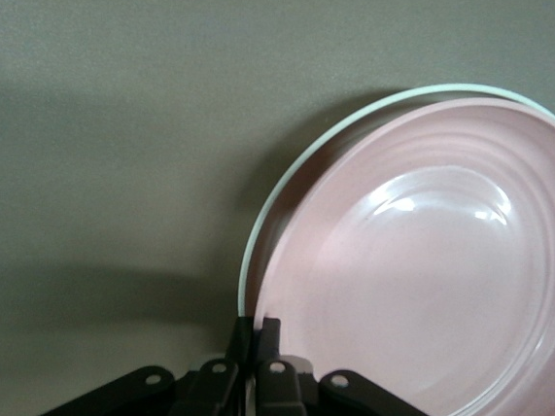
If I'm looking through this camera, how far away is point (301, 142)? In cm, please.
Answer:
Approximately 18.0 cm
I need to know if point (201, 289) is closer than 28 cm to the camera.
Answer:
Yes
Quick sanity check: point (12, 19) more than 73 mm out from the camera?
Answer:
Yes
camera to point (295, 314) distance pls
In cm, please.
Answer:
Approximately 17.4 cm
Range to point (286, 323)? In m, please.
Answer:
Approximately 0.172 m
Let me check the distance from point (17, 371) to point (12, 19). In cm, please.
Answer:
Approximately 16.1 cm
